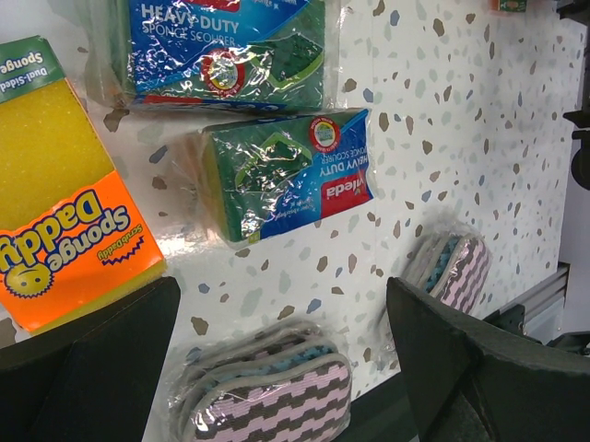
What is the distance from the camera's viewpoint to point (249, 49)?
0.657ft

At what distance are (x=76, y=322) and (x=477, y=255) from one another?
39.8 cm

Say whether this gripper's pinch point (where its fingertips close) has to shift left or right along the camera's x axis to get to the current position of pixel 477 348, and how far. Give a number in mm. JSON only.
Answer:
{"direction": "right", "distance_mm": 46}

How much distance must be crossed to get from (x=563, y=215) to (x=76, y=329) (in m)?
0.82

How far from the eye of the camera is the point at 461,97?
0.43 m

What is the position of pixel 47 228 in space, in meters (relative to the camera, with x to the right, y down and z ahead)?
(-0.113, 0.002, 0.158)

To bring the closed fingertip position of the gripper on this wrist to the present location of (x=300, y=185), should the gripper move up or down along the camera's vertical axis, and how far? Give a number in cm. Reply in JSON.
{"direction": "up", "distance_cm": 4.9}

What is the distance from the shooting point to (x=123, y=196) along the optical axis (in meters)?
0.17

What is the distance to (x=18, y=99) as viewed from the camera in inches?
5.78

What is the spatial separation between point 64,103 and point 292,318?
24.8 cm

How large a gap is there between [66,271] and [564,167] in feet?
2.50

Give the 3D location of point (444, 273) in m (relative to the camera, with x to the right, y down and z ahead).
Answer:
(0.154, 0.053, 0.383)

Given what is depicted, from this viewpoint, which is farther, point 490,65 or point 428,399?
point 490,65

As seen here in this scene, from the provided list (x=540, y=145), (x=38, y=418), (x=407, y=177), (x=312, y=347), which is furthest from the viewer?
(x=540, y=145)

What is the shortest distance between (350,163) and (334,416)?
219mm

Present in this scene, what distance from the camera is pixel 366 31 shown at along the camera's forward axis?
12.92 inches

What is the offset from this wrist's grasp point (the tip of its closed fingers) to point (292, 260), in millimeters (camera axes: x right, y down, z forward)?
(1, 8, 177)

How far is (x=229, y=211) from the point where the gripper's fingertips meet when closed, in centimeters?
8.0

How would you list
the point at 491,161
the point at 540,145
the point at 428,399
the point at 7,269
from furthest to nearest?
1. the point at 540,145
2. the point at 491,161
3. the point at 7,269
4. the point at 428,399

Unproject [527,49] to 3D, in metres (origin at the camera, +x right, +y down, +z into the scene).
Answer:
(0.318, -0.245, 0.498)

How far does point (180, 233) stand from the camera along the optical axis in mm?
261

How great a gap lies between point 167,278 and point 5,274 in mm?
77

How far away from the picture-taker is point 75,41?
0.678ft

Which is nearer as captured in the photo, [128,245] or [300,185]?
[128,245]

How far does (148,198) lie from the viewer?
24.5 centimetres

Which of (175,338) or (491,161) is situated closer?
(175,338)

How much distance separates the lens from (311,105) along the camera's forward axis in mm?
234
